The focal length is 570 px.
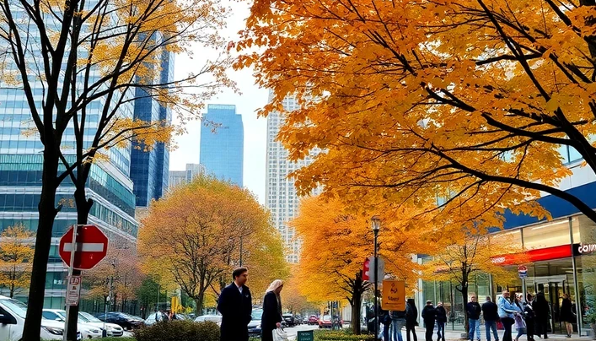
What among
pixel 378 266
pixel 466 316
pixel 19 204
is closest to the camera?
pixel 378 266

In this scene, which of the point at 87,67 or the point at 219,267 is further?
the point at 219,267

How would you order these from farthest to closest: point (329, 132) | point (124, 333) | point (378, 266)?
1. point (124, 333)
2. point (378, 266)
3. point (329, 132)

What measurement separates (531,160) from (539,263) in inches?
822

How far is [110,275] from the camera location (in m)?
58.6

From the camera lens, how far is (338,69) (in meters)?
6.94

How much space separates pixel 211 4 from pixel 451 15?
11.1m

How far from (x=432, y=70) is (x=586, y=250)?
20084mm

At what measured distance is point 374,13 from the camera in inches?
264

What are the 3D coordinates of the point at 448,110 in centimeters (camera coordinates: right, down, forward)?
(205, -81, 768)

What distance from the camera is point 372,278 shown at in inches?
565

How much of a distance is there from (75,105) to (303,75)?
1056 centimetres

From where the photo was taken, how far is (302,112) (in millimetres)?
7463

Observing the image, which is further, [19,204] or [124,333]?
[19,204]

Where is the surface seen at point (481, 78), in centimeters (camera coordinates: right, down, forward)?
(213, -106, 651)

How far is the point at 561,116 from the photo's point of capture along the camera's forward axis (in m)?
6.48

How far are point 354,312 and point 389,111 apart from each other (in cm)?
2282

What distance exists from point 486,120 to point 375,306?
10624mm

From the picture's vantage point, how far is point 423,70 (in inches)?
239

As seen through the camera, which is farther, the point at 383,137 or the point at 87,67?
the point at 87,67

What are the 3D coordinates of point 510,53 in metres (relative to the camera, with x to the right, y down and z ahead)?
(3.29, -1.81, 8.66)

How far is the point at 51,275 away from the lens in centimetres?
7607

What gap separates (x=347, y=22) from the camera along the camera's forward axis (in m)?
6.52
